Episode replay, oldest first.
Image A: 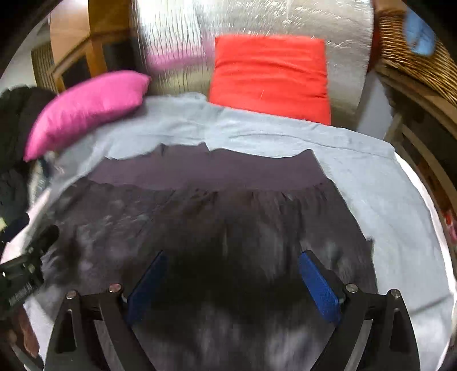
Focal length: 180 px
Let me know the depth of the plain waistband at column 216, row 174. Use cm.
Estimated at 24.9 cm.
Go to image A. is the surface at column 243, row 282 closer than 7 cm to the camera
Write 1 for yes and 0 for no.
0
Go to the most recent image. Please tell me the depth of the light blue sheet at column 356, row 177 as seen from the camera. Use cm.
Around 26.3 cm.
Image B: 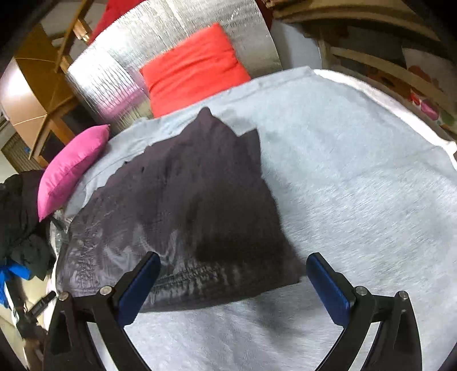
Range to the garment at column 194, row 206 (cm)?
16.5 cm from the camera.
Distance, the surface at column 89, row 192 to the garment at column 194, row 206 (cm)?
Roughly 51.3 cm in a straight line.
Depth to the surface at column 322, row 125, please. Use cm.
Estimated at 22.8 cm.
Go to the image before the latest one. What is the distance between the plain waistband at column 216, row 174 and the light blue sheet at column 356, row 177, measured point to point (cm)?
It's about 25.4 cm.
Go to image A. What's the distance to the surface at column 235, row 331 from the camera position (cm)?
The depth is 11.3 cm.
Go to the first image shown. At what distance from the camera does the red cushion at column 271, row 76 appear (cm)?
The depth is 41.7 cm.
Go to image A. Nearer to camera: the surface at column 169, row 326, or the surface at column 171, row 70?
It looks like the surface at column 169, row 326 is nearer.
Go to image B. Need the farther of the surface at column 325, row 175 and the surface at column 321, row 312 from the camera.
The surface at column 325, row 175, by depth.
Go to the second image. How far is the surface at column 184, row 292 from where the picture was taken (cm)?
11.6 cm, roughly.
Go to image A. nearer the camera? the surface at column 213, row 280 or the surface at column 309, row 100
That would be the surface at column 213, row 280.
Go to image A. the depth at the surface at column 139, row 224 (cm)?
Looks like 19.0 cm.
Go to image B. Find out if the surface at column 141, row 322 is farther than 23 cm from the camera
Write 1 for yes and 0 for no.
0
